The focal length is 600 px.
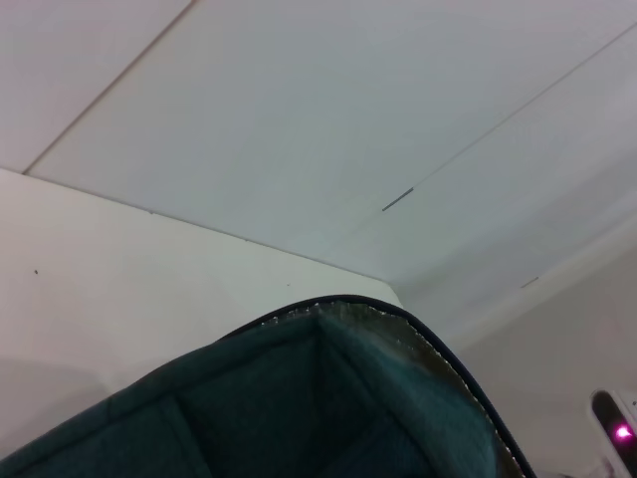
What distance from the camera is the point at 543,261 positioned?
121.6cm

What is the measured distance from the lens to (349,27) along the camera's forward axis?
1.354ft

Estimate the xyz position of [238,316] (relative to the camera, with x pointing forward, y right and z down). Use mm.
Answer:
(519, -63, 64)

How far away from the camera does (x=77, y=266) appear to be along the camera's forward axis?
1.298ft

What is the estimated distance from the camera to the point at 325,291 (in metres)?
0.702

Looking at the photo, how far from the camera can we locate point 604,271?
154.9 cm

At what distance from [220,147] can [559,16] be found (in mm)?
301

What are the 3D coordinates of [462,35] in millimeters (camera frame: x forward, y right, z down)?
(473, 116, -160)

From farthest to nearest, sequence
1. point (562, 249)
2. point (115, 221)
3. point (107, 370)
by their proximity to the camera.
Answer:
1. point (562, 249)
2. point (115, 221)
3. point (107, 370)

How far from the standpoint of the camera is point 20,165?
0.398 m

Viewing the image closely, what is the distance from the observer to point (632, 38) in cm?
59.6

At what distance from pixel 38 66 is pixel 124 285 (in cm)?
15.4

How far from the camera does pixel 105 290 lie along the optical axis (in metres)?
0.403

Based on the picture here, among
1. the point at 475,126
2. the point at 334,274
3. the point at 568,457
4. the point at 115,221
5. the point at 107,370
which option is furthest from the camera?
the point at 568,457

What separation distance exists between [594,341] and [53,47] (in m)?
1.514

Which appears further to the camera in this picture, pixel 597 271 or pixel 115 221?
pixel 597 271

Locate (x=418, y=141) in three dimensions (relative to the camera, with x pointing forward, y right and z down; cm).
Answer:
(58.8, 10.3, -9.7)

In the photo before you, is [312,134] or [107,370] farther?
[312,134]

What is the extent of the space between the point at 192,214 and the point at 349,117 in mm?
160

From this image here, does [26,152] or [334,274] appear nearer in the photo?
[26,152]

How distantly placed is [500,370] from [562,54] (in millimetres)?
1177

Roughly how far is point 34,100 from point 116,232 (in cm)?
12.1

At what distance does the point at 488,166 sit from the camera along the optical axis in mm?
709
